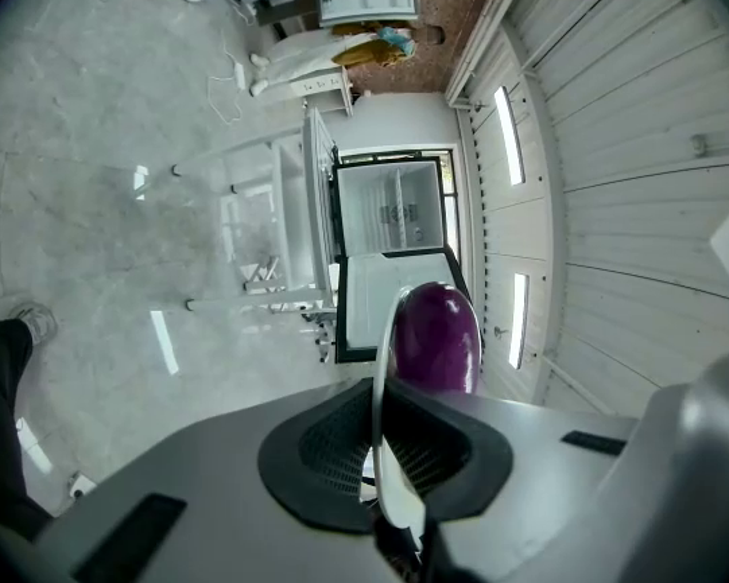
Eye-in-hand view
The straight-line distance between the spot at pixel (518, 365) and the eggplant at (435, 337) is 9.3 ft.
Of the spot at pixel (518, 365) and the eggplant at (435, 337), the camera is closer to the eggplant at (435, 337).
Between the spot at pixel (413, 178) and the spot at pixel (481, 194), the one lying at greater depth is the spot at pixel (481, 194).
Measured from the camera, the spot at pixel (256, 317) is 4.8 ft away.
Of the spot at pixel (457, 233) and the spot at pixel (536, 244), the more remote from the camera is the spot at pixel (457, 233).
